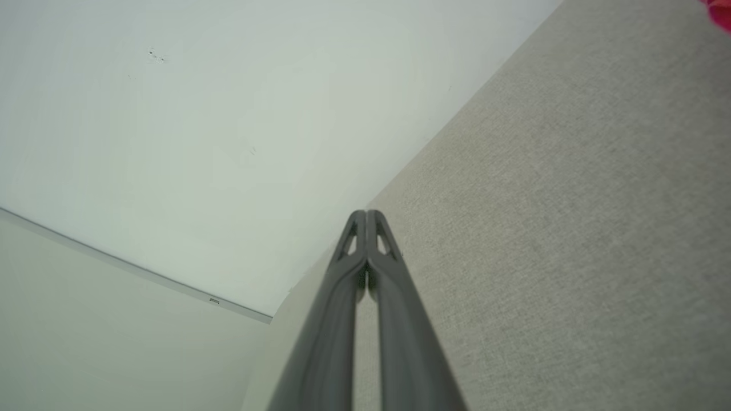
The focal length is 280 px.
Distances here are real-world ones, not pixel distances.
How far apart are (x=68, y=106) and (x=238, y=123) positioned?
39.3cm

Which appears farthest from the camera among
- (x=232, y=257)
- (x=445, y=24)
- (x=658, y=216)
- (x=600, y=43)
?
(x=232, y=257)

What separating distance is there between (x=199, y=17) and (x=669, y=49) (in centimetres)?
66.5

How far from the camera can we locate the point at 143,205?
0.780 metres

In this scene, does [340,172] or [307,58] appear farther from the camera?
[340,172]

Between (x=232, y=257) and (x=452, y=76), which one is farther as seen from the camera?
(x=232, y=257)

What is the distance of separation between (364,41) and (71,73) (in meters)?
0.632

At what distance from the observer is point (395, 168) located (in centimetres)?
67.1

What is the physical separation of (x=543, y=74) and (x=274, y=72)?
48.5 centimetres

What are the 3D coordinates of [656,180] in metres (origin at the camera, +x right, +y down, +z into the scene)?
(0.164, -0.012, 0.148)

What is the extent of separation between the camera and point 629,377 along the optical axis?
4.85 inches

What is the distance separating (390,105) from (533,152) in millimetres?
401

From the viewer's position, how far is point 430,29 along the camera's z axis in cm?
50.0

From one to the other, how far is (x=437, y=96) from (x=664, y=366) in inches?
21.19

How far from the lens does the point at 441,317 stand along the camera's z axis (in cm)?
23.0

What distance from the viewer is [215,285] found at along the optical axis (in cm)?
102.4

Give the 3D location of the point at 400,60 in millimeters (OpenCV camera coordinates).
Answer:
(70, -273, 534)

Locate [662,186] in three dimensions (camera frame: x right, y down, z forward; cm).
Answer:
(16.4, -0.8, 14.4)

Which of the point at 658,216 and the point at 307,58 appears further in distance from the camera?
the point at 307,58

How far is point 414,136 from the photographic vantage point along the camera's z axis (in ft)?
2.039

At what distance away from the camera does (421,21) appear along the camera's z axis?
49.4 cm

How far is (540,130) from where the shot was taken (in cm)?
23.5

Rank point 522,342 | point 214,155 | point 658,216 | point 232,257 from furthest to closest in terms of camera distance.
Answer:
1. point 232,257
2. point 214,155
3. point 522,342
4. point 658,216
